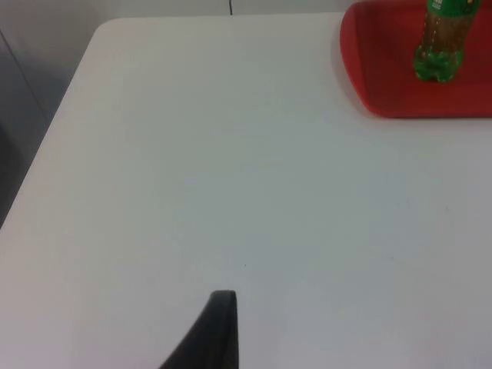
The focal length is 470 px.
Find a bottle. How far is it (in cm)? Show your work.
Position in the image: (438, 58)
Edges: (424, 33), (463, 43)
Size in pixels = √((463 - 424)² + (43 - 33)²) = 40 px
Actual size ≈ 4.8 cm
Distance from the camera = focal length × actual size / size in pixels = 470 × 4.8 / 40 = 56.4 cm
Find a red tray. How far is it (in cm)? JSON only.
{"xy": [380, 31], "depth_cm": 68.7}
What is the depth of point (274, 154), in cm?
54.7
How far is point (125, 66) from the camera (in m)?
0.676
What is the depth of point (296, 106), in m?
0.600
